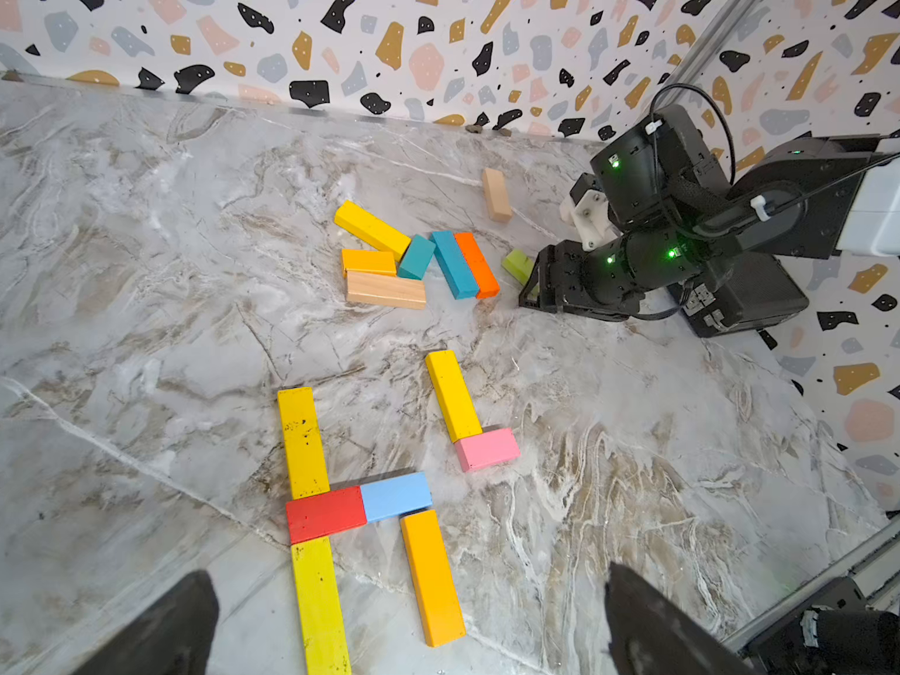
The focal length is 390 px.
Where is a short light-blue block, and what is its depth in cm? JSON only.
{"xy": [398, 495], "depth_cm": 33.6}
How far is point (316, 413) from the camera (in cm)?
34.6
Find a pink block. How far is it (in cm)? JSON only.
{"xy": [488, 449], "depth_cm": 38.1}
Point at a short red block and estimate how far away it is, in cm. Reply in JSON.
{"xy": [320, 515], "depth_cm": 31.1}
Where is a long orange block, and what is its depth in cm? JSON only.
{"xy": [488, 283], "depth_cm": 48.4}
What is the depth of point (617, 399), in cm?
48.1
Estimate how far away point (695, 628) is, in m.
0.072
